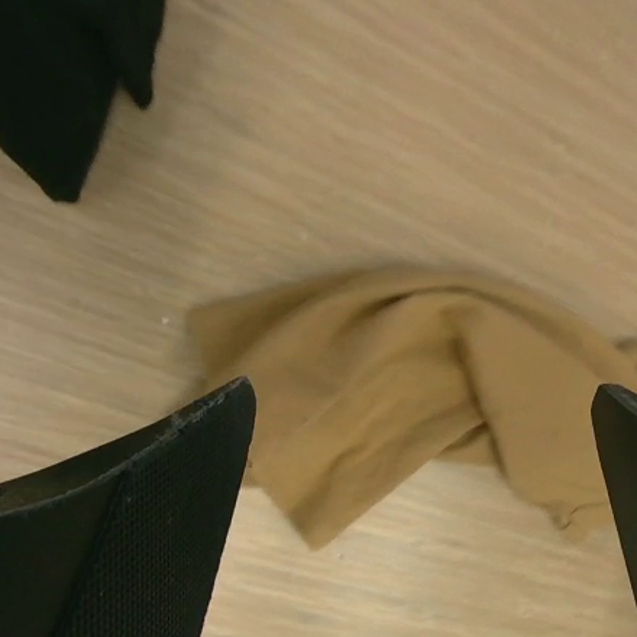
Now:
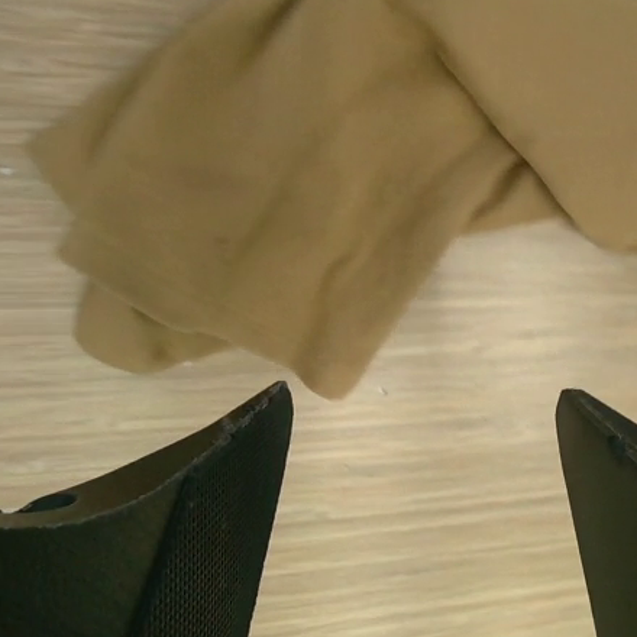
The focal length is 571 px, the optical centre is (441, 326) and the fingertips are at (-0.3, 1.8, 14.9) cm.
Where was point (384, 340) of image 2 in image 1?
[359, 516]
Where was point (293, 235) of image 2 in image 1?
[331, 425]
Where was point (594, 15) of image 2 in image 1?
[551, 358]
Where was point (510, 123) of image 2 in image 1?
[489, 400]
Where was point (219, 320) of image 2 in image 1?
[262, 466]
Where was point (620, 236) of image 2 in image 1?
[531, 492]
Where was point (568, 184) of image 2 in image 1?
[510, 448]
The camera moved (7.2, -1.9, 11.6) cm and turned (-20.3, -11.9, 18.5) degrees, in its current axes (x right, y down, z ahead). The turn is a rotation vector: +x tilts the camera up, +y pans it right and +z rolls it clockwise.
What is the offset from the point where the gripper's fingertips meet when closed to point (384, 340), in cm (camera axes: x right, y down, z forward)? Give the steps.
Match in image 1: (359, 516)
Lens distortion: small
With the camera's turn undone = (359, 516) rotated by (20.3, 11.9, -18.5) degrees = (508, 306)
Parallax in x = 508 − 384 = 124 px
Pixels from centre = 508 − 441 = 67 px
Depth = (focal length × move right − pixels from centre × move ahead) ÷ parallax = (571 × 7.2 − 67 × 11.6) ÷ 124 = (4111.2 − 777.2) ÷ 124 = 3334 ÷ 124 = 26.9 cm
Right of the camera = (x − centre x) × depth ÷ focal length = (384 − 441) × 26.9 ÷ 571 = -2.7 cm
Down from the camera = (y − centre y) × depth ÷ focal length = (340 − 326) × 26.9 ÷ 571 = 0.7 cm
From the fingertips = (right, down, depth) − fingertips = (-2.7, 0.7, 26.9) − (-0.3, 1.8, 14.9) = (-2.4, -1.1, 12.0) cm
Between the fingers? no
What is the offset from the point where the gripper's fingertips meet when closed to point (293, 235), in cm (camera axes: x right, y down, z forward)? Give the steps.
Match in image 1: (331, 425)
Lens distortion: small
With the camera's turn undone = (331, 425) rotated by (20.3, 11.9, -18.5) degrees = (454, 234)
Parallax in x = 454 − 293 = 161 px
Pixels from centre = 454 − 441 = 13 px
Depth = (focal length × move right − pixels from centre × move ahead) ÷ parallax = (571 × 7.2 − 13 × 11.6) ÷ 161 = (4111.2 − 150.8) ÷ 161 = 3960.4 ÷ 161 = 24.6 cm
Right of the camera = (x − centre x) × depth ÷ focal length = (293 − 441) × 24.6 ÷ 571 = -6.4 cm
Down from the camera = (y − centre y) × depth ÷ focal length = (235 − 326) × 24.6 ÷ 571 = -3.9 cm
From the fingertips = (right, down, depth) − fingertips = (-6.4, -3.9, 24.6) − (-0.3, 1.8, 14.9) = (-6.1, -5.7, 9.7) cm
Between the fingers? no
